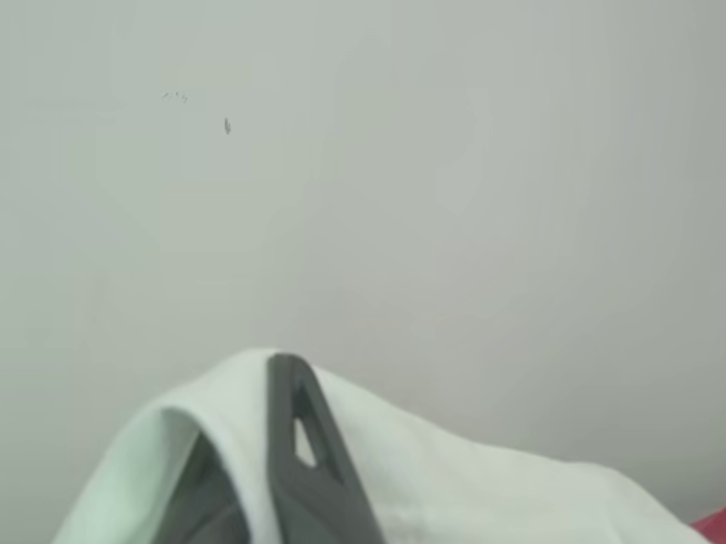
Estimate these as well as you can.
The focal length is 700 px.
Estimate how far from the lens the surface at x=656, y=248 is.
25.7 inches
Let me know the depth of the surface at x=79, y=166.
17.7 inches
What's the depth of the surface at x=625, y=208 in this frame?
24.7 inches
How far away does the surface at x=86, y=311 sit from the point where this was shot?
18.7 inches
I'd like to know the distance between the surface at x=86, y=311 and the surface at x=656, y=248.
19.0 inches
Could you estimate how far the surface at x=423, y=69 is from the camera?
20.7 inches
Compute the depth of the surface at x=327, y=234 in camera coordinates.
20.9 inches
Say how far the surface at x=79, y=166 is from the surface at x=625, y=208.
17.3 inches
